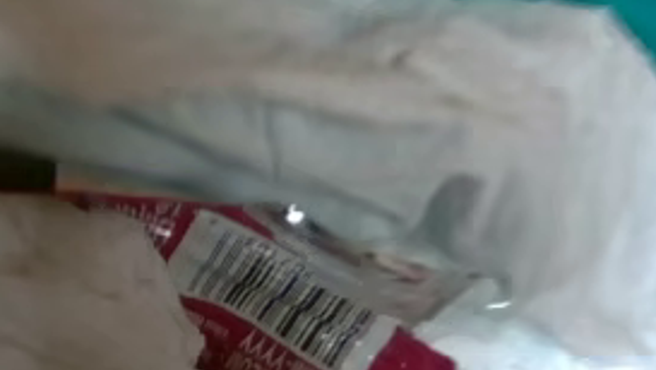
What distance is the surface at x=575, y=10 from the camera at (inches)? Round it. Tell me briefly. The surface at x=575, y=10 has a depth from the camera of 5 in.
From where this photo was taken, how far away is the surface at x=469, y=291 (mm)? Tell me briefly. The camera is separated from the surface at x=469, y=291 by 116 mm.
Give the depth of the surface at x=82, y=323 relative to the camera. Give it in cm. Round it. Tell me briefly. The camera is separated from the surface at x=82, y=323 by 9 cm.
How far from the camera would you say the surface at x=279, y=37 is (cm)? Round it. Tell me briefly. From the lens, the surface at x=279, y=37 is about 10 cm away.
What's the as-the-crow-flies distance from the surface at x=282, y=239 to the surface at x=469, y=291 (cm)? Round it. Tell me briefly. The surface at x=282, y=239 and the surface at x=469, y=291 sit about 3 cm from each other.
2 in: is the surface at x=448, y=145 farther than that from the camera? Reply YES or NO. YES.
